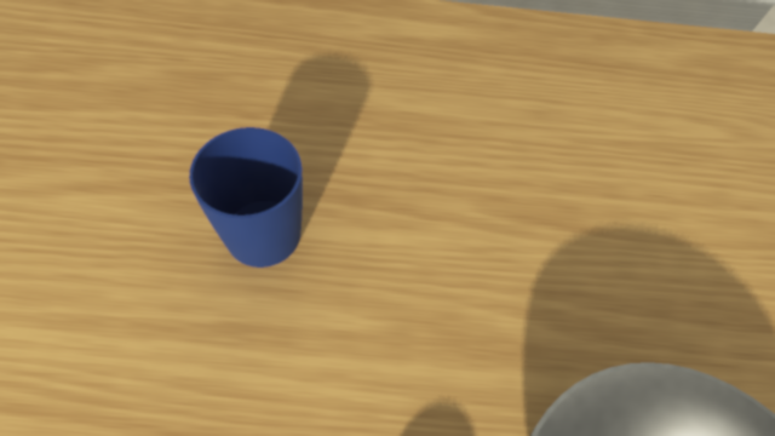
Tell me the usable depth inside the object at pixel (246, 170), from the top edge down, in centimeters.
5.9
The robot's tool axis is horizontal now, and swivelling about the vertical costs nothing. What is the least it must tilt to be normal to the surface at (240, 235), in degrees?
4
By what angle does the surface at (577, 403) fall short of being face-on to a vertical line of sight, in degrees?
65
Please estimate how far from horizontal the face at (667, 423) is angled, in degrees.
55
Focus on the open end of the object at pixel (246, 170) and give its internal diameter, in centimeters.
4.8
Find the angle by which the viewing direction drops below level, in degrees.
60
